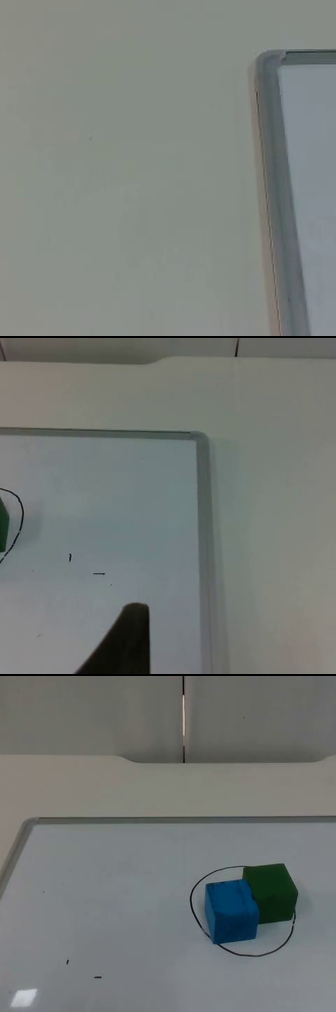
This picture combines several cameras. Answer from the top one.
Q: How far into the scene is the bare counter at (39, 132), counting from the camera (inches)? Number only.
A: 21.0
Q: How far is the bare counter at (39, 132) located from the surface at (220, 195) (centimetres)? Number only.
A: 14.6
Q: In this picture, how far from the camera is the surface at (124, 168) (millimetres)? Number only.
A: 511
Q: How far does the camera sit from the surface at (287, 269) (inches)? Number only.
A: 17.7
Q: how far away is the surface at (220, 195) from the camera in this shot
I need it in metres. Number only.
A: 0.494
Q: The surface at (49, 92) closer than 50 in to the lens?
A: yes
